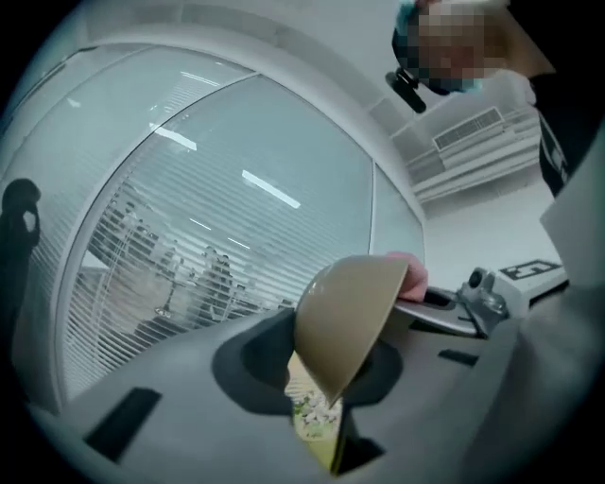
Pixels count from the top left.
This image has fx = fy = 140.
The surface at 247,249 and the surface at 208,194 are 8.0 inches apart.
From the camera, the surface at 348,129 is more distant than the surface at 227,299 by 20.4 inches.
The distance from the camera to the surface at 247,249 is 15.9 inches.
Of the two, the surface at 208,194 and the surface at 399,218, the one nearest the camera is the surface at 208,194.
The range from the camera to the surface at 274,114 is 22.1 inches.
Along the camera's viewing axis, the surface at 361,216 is 28.6 inches out.
